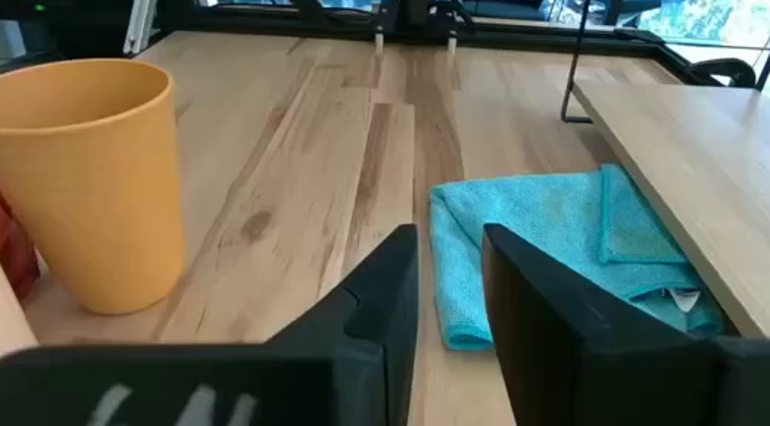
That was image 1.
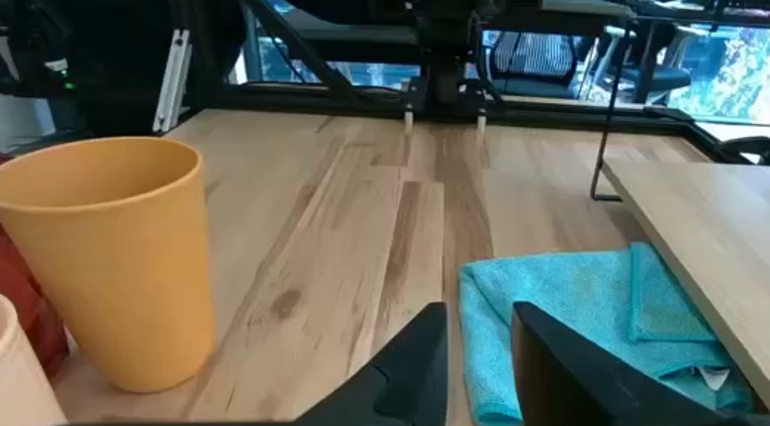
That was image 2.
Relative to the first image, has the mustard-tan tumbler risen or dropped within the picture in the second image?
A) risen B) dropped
B
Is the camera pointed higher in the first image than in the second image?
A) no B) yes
A
